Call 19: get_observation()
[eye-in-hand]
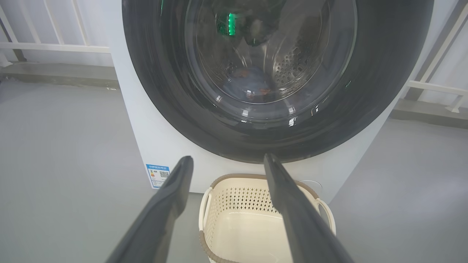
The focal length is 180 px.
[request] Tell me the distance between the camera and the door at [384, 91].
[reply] Roughly 31.1 cm.
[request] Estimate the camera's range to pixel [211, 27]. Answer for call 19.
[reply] Roughly 31.8 cm.
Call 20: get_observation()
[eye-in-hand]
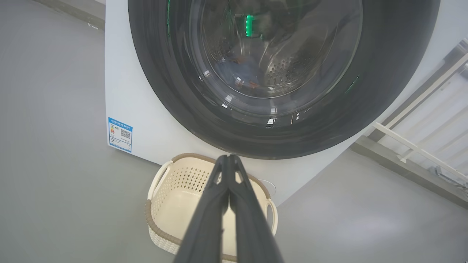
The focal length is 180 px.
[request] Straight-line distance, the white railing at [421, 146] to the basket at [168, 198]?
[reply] Roughly 207.1 cm.
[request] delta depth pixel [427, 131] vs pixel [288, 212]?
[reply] Roughly 74.0 cm.
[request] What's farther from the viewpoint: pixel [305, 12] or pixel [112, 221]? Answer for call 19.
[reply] Pixel [112, 221].
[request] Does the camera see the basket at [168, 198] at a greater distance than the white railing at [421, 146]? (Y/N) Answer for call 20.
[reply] N.
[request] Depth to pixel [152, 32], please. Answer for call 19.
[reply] Roughly 29.6 cm.
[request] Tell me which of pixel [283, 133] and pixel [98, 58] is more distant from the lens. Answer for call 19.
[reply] Pixel [98, 58].
